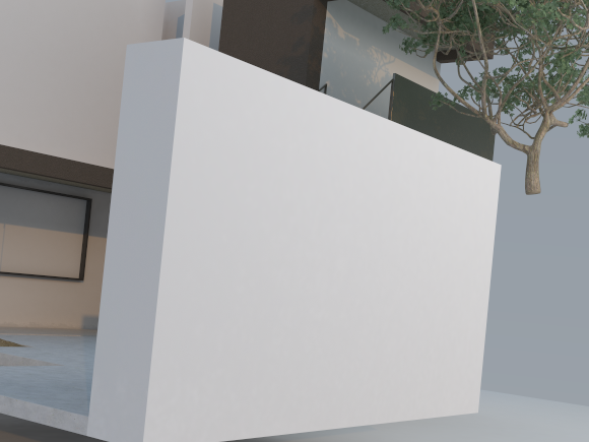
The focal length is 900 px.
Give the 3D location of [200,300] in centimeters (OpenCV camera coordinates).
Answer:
(-56, 48, 538)

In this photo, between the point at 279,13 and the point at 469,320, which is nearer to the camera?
the point at 469,320

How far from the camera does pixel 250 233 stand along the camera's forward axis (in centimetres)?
572

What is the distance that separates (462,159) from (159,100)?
3.44 metres

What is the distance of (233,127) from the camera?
219 inches

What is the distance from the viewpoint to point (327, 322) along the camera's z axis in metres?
6.39

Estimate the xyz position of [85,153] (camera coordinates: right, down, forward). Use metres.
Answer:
(-3.23, -1.03, 14.15)

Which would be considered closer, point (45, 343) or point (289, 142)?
point (289, 142)

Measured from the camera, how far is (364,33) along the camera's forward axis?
45.1ft

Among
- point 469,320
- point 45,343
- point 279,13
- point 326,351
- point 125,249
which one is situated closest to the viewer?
point 125,249

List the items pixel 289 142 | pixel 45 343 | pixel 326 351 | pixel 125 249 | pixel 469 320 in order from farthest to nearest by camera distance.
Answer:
pixel 45 343, pixel 469 320, pixel 326 351, pixel 289 142, pixel 125 249

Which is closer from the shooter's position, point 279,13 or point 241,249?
point 241,249

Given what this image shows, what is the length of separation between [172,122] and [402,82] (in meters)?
7.72

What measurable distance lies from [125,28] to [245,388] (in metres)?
10.2

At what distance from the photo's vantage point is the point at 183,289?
5265mm

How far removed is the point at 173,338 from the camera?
5213mm

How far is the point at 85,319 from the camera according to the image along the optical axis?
14.2 meters

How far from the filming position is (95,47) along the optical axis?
14.3m

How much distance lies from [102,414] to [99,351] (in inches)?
14.7

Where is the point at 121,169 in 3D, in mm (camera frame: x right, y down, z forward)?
(-1030, -305, 5430)

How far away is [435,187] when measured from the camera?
7.53m

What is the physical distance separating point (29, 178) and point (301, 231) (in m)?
8.27

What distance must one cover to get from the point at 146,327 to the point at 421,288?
297cm
